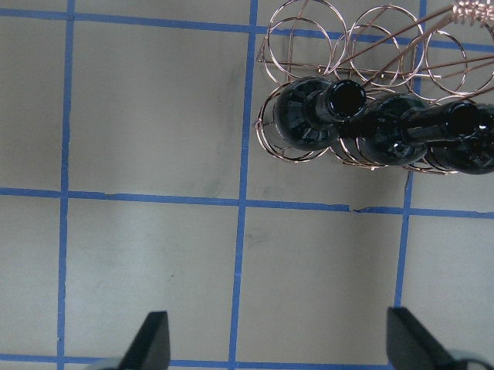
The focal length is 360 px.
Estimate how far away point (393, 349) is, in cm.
13.9
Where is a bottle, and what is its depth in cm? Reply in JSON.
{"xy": [312, 105], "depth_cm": 31.5}
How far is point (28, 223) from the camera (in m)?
0.490
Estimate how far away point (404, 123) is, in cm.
31.3
